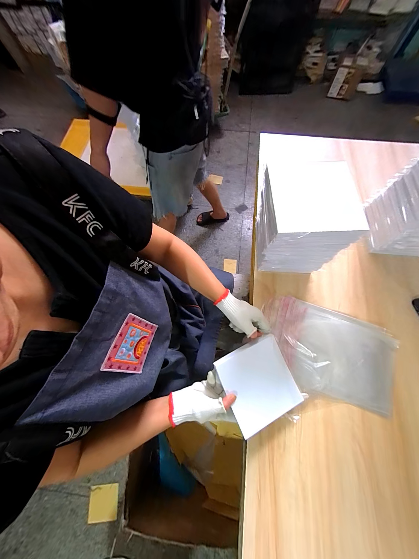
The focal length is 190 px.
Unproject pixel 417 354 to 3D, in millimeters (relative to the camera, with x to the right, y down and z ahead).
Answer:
(508, 184, 453)

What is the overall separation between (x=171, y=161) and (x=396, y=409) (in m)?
1.053

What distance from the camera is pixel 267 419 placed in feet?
1.233

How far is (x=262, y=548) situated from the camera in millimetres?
355

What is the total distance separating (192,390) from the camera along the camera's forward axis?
40.3 centimetres

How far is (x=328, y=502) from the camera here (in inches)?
14.78

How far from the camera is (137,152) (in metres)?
1.360

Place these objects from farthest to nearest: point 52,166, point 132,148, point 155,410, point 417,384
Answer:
point 132,148 → point 417,384 → point 155,410 → point 52,166

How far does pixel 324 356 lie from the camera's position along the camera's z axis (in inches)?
17.91

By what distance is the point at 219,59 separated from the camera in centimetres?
139.6

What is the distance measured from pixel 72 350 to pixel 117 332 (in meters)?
0.059

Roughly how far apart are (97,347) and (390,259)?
74.0cm

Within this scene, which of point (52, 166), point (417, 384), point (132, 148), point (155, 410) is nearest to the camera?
point (52, 166)

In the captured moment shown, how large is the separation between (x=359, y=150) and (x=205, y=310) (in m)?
0.823

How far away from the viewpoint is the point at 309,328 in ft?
1.554

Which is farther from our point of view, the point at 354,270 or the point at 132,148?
the point at 132,148

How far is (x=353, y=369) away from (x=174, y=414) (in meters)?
0.429

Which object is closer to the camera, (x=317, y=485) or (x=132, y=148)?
(x=317, y=485)

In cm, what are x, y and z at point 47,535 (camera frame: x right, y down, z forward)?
(-79.6, 125.8, 91.2)

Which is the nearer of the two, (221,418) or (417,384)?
(221,418)

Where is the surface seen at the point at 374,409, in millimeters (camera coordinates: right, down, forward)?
(375, 296, 421)

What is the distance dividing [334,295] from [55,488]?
1657 mm

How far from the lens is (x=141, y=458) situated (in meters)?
0.826
